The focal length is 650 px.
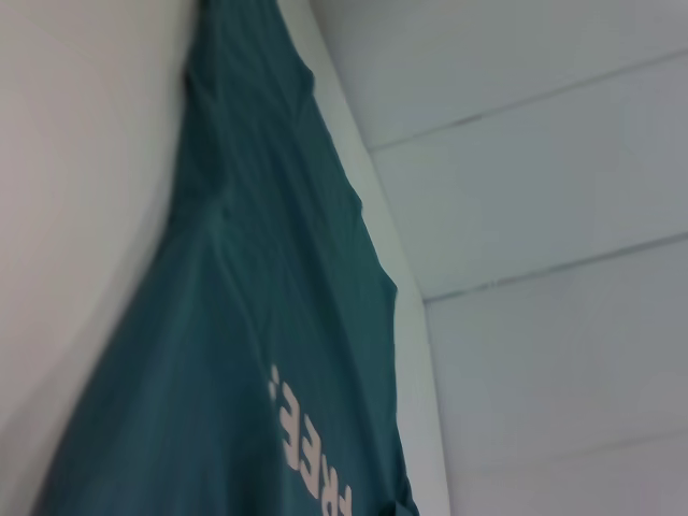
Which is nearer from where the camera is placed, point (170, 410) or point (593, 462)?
point (170, 410)

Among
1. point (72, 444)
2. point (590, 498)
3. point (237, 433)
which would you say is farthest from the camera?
point (590, 498)

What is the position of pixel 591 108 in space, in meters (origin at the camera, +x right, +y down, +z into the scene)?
(0.409, -0.249, 1.061)

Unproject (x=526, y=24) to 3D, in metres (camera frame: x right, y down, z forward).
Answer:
(0.278, -0.351, 0.971)

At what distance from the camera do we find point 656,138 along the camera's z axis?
43.21 inches

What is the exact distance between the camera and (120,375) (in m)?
0.260

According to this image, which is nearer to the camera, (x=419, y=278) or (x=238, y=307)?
(x=238, y=307)

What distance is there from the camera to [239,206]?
0.450 m

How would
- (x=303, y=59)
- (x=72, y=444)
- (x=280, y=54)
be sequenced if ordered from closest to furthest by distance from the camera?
1. (x=72, y=444)
2. (x=280, y=54)
3. (x=303, y=59)

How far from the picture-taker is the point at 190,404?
30.6 cm

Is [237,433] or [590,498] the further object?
[590,498]

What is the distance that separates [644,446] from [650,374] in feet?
0.428

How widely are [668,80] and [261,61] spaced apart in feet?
2.415

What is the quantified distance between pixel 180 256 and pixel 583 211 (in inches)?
39.93

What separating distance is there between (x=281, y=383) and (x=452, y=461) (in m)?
0.738

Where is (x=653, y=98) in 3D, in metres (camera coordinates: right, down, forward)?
(0.502, -0.261, 1.050)

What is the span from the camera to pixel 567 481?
1008 mm

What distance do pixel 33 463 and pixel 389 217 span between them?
38.87 inches

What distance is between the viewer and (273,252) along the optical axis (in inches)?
19.43

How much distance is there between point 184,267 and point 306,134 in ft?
1.328

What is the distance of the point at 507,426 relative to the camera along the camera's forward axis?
1.102 metres

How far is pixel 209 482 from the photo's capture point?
0.306 metres

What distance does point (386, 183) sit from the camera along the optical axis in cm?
115.4
